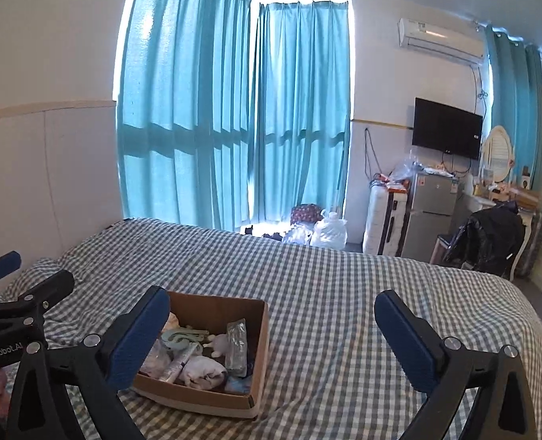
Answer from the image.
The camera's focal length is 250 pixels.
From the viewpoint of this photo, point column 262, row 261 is 26in away.
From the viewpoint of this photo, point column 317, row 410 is 11in away.
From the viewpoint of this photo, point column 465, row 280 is 21in away.
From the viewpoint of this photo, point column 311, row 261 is 26in away.
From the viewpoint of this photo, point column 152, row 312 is 4in away.
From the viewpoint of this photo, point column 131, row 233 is 31in away.
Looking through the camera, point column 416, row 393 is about 11in away.
